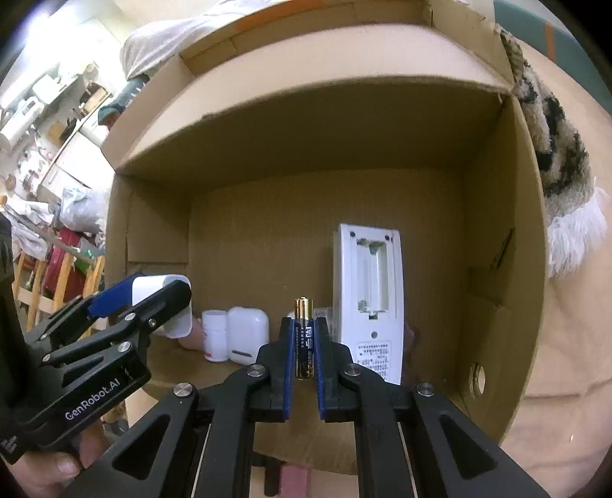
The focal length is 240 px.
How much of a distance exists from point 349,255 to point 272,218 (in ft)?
0.284

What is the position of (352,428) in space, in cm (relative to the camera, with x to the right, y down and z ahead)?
(2.9, 9.9, 11.6)

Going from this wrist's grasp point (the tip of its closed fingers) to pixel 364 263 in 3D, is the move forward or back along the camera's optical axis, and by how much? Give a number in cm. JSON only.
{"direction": "forward", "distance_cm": 2.3}

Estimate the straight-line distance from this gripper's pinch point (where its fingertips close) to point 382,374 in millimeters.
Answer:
58

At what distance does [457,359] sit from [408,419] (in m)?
0.122

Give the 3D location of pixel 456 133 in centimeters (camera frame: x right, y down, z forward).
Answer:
(8.6, -7.5, 9.7)

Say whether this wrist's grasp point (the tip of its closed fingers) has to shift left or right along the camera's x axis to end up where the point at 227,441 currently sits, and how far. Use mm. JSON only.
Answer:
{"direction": "left", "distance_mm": 20}

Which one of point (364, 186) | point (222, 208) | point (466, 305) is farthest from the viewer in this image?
point (222, 208)

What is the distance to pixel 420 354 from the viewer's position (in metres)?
0.155

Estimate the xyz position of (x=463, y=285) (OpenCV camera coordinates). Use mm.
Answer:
(119, 15, 146)

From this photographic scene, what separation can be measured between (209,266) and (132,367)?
164 mm

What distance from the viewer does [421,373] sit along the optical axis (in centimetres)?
15.3

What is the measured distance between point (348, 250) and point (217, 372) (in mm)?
152

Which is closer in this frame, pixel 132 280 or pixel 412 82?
pixel 412 82

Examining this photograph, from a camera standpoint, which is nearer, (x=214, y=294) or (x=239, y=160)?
(x=239, y=160)

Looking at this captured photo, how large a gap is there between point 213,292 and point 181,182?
4.50 inches

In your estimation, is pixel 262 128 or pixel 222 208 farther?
pixel 222 208

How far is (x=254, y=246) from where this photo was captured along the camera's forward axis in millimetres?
209

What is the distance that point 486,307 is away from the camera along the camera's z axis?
0.362 ft

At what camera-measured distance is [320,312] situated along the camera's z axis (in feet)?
0.563

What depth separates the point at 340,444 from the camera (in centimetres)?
10.3

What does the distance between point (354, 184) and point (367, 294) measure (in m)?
0.088

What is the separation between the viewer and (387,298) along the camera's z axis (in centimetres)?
14.4

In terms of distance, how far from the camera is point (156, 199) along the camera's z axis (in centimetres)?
19.3

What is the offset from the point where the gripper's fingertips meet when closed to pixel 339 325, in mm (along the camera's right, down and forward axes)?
(20, -1, 7)

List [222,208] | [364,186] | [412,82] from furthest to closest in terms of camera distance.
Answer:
[222,208] → [364,186] → [412,82]

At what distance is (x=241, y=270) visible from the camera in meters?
0.214
